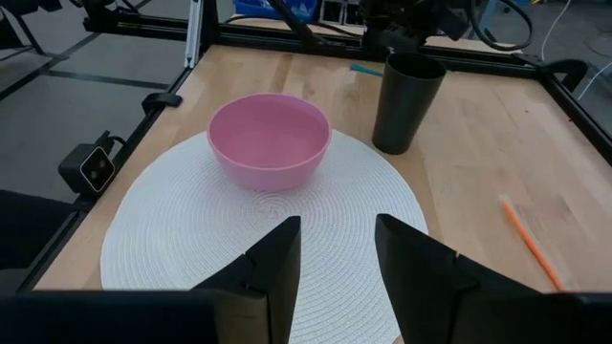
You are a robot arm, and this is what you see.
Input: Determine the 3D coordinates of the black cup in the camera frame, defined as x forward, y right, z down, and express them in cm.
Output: (40.1, 13.2, -9.4)
